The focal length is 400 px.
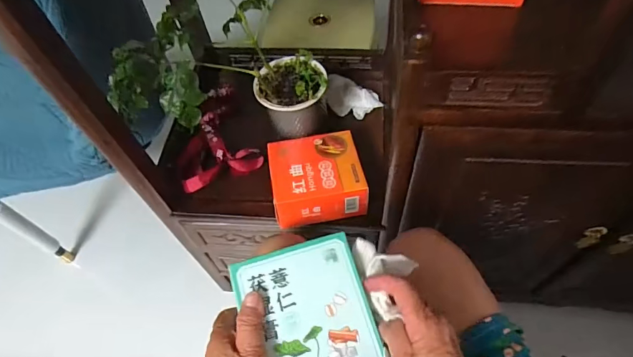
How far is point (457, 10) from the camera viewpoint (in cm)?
48.0

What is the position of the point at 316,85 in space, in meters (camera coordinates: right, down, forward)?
(-0.001, -0.131, 0.569)

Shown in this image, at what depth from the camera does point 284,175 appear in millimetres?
567

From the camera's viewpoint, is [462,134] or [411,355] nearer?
[411,355]

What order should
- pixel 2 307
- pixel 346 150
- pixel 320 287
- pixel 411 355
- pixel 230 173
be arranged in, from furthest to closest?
1. pixel 2 307
2. pixel 230 173
3. pixel 346 150
4. pixel 320 287
5. pixel 411 355

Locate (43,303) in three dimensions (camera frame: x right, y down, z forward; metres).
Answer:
(-1.187, 0.543, 1.748)

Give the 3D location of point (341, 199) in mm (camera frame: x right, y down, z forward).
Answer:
(35, 29, 559)

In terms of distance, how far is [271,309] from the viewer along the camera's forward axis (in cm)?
36.5

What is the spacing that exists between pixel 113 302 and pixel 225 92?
1488 millimetres

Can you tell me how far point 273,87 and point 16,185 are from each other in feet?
1.562

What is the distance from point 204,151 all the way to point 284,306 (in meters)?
0.397

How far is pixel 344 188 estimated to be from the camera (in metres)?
0.551

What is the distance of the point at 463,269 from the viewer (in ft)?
1.555

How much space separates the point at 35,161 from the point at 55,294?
1378mm

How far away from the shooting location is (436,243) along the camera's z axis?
19.46 inches

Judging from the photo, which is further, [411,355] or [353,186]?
[353,186]

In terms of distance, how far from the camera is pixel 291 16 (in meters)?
0.871

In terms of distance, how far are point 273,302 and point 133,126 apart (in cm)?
49.5

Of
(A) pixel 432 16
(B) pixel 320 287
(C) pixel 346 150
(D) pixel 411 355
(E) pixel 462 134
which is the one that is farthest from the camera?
(C) pixel 346 150

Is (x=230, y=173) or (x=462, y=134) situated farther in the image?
(x=230, y=173)

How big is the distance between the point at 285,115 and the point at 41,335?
1676 mm

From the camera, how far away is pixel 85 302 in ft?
5.886

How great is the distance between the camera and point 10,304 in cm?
169.0
